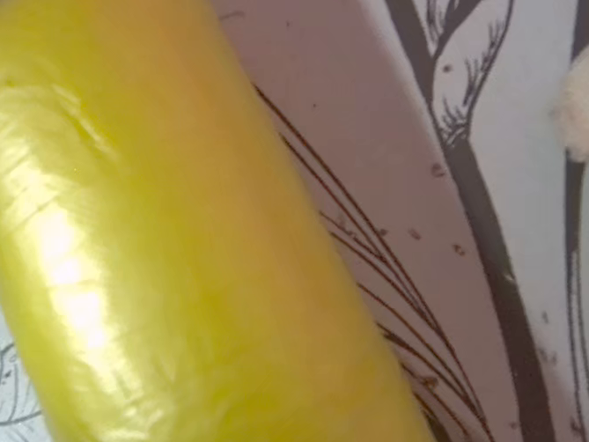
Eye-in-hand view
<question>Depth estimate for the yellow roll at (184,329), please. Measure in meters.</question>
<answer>0.086 m</answer>
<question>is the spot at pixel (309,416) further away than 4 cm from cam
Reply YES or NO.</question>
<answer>YES</answer>
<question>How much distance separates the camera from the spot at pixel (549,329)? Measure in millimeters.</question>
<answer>128 mm</answer>
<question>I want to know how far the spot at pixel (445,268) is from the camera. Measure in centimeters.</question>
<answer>12.9 cm</answer>
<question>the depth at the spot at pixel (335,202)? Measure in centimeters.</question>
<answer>13.0 cm</answer>
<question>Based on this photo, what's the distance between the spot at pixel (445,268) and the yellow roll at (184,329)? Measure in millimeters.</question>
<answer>64 mm</answer>
